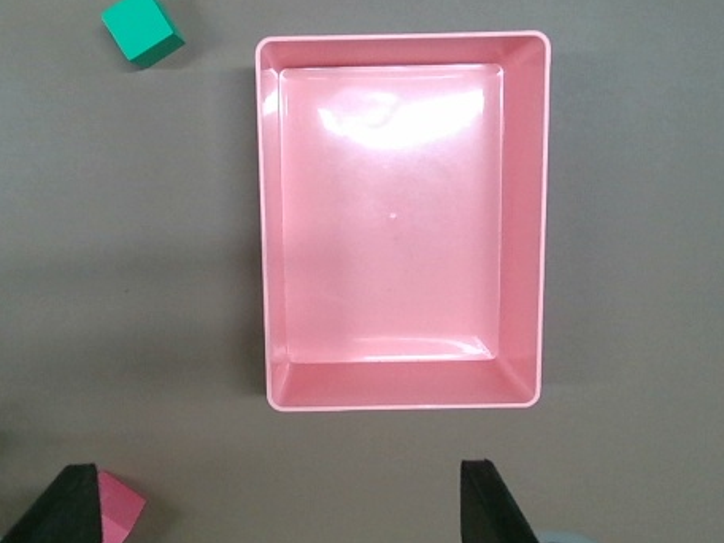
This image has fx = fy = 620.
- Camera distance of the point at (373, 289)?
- 63 cm
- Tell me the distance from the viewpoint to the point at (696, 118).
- 62 cm
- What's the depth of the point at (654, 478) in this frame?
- 69 cm
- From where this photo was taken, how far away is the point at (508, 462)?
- 68 cm
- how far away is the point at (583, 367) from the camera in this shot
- 66 cm
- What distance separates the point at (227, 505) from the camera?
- 67 cm
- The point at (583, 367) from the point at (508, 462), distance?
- 13 cm
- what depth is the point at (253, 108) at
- 59 cm
